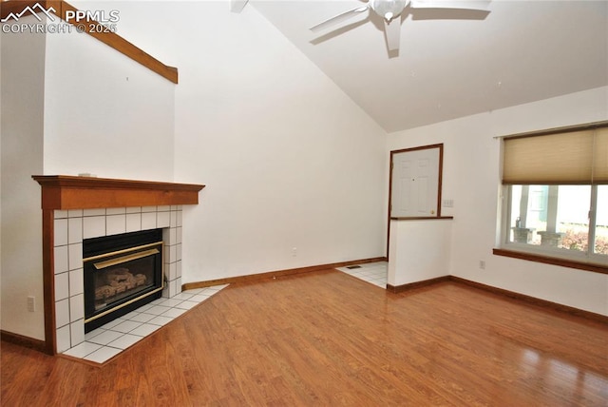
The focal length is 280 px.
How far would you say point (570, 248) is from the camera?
3156 millimetres

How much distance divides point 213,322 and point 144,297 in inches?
34.0

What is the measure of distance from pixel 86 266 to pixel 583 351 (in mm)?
4137

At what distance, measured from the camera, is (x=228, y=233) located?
3.68 meters

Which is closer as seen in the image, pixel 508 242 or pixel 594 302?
pixel 594 302

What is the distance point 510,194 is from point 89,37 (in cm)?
481

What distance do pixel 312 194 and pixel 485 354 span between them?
2871 mm

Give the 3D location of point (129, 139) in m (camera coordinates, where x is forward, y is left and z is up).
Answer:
(2.64, 1.64, 0.60)

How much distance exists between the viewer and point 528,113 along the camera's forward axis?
333 centimetres

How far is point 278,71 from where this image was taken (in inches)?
157

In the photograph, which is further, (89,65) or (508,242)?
(508,242)

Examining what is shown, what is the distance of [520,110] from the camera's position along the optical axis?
3404mm

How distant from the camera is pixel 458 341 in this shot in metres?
2.39

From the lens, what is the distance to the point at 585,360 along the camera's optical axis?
2.15 meters

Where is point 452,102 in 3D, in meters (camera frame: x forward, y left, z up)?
(3.81, -2.03, 1.38)

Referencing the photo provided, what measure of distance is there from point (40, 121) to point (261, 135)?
2315mm

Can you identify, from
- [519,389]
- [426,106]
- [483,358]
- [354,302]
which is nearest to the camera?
[519,389]

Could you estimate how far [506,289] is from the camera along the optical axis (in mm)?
3527

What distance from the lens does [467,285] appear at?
3904 mm

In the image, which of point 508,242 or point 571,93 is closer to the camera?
point 571,93

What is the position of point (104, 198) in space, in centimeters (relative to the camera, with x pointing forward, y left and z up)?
(223, 159, 4)

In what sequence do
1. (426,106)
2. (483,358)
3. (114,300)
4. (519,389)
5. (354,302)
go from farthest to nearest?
(426,106) → (354,302) → (114,300) → (483,358) → (519,389)

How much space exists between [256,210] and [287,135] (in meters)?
1.19
